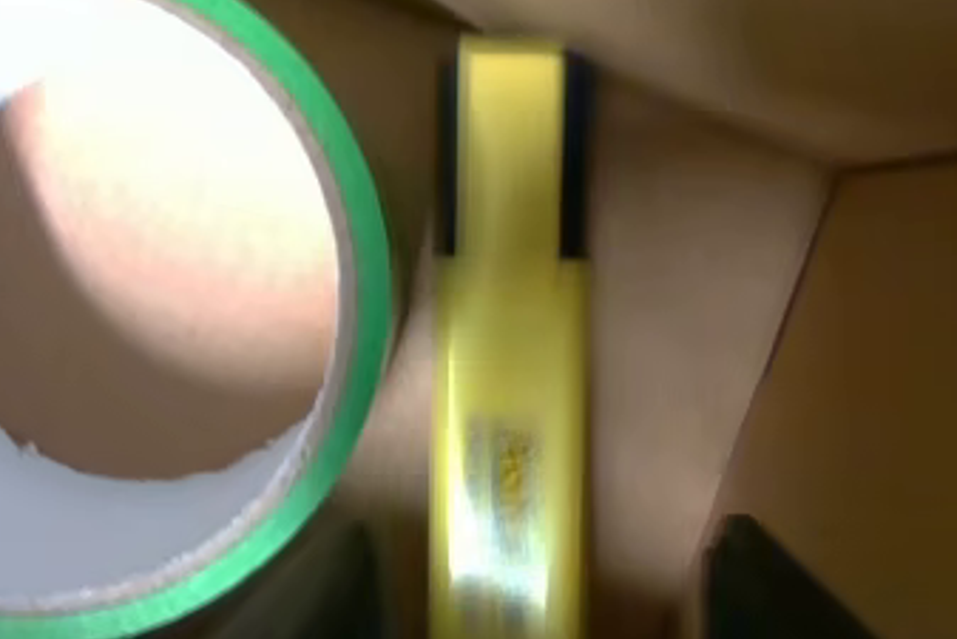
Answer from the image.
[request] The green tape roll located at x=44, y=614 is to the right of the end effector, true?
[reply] no
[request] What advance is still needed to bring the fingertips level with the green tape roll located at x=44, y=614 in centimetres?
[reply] The remaining forward travel before the fingers are even with the green tape roll located at x=44, y=614 is 1.3 centimeters.
